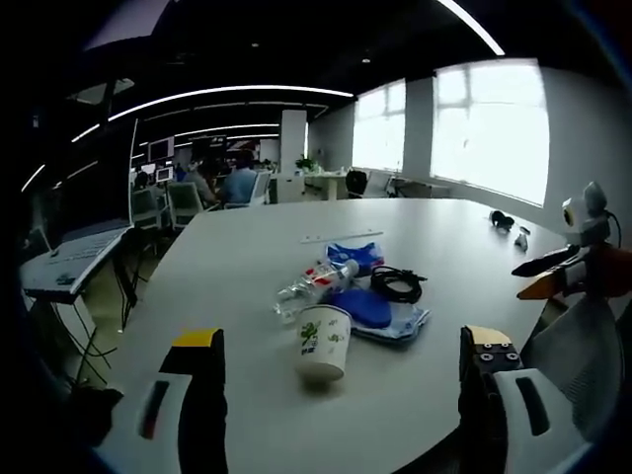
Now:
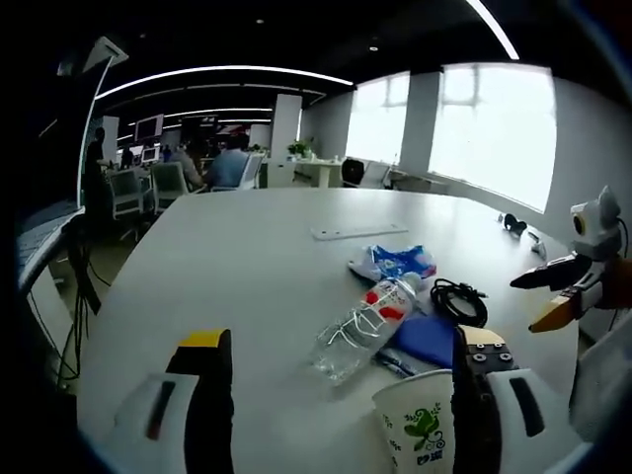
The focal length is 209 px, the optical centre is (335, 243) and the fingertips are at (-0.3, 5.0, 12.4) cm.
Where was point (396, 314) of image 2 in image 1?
[324, 281]
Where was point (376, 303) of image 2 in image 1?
[311, 274]
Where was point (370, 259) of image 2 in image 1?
[326, 252]
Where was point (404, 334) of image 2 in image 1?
[338, 299]
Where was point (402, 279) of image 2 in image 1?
[344, 265]
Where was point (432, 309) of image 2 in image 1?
[369, 286]
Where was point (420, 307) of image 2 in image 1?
[359, 284]
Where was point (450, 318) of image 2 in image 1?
[387, 293]
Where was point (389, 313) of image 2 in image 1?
[320, 281]
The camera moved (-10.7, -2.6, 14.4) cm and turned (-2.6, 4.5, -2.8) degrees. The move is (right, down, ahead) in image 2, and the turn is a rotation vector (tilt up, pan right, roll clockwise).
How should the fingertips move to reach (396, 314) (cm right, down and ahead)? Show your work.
In image 1: (324, 281)
Lens distortion: small
Corrected for the turn = (324, 281) rotated by (2.6, -4.5, 2.8) degrees = (306, 271)
Shift in x = 306 - 396 = -90 px
Pixels from centre = 306 - 335 = -29 px
Depth = (focal length * move right - pixels from centre * move ahead) / shift = (209 * (-10.7) - (-29) * 14.4) / (-90) = (-2236.3 - (-417.6)) / (-90) = -1818.7 / (-90) = 20.2 cm
Right of the camera ~ 6.3 cm
Down from the camera ~ 7.4 cm
From the fingertips = (right, down, depth) - fingertips = (6.3, 7.4, 20.2) - (-0.3, 5.0, 12.4) = (6.6, 2.4, 7.8) cm
If I closed now, would that point be between the fingertips? no
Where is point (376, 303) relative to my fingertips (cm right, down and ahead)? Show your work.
In image 1: (311, 274)
Lens distortion: small
Corrected for the turn = (311, 274) rotated by (2.6, -4.5, 2.8) degrees = (293, 263)
Shift in x = 293 - 376 = -83 px
Pixels from centre = 293 - 335 = -42 px
Depth = (focal length * move right - pixels from centre * move ahead) / shift = (209 * (-10.7) - (-42) * 14.4) / (-83) = (-2236.3 - (-604.8)) / (-83) = -1631.5 / (-83) = 19.7 cm
Right of the camera ~ 4.1 cm
Down from the camera ~ 6.0 cm
From the fingertips = (right, down, depth) - fingertips = (4.1, 6.0, 19.7) - (-0.3, 5.0, 12.4) = (4.4, 1.0, 7.3) cm
If I closed now, would that point be between the fingertips? no
